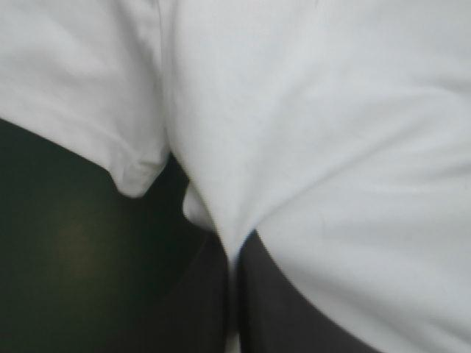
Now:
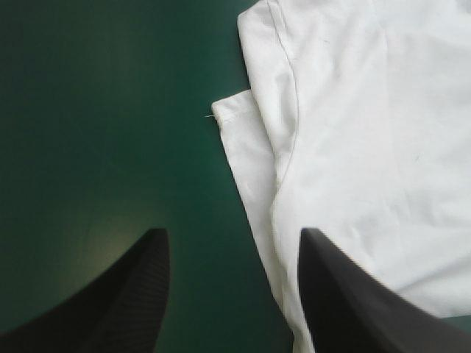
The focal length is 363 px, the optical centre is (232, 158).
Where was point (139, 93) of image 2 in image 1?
out of view
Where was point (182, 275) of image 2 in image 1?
out of view
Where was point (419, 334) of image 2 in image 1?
on the gripper
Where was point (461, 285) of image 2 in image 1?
out of view
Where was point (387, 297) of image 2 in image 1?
on the gripper
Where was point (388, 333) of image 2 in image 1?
on the gripper
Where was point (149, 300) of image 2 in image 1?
on the gripper
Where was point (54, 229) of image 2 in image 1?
out of view
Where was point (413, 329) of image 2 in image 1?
on the gripper
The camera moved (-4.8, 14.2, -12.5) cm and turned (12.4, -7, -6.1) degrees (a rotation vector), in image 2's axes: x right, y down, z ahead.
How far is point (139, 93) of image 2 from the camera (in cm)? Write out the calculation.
Match in image 1: out of view, so can't triangulate
Depth by eye ≈ 37.1 cm
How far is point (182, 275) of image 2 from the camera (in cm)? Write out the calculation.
Match in image 1: out of view, so can't triangulate
Depth by eye ≈ 33.0 cm
